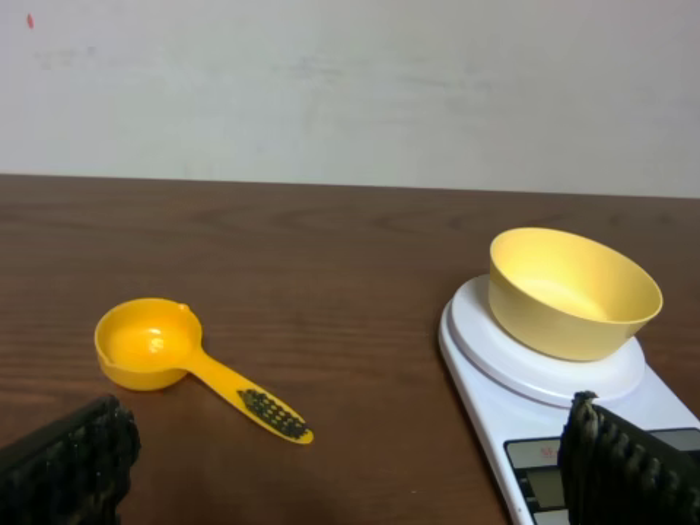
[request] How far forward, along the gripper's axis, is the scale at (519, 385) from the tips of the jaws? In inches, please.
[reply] ~6.6 in
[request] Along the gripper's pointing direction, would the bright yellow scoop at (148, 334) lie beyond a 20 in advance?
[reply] nope
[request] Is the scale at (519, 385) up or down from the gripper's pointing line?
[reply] down
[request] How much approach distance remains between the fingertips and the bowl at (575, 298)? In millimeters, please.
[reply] ~256 mm
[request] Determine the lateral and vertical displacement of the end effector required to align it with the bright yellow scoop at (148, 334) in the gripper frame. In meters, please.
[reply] left 0.140 m / down 0.114 m
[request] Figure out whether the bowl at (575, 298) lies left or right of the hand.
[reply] right
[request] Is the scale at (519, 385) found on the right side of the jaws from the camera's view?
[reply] yep
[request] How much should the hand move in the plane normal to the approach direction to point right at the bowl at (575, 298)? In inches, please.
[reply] right 7.0 in / down 4.7 in
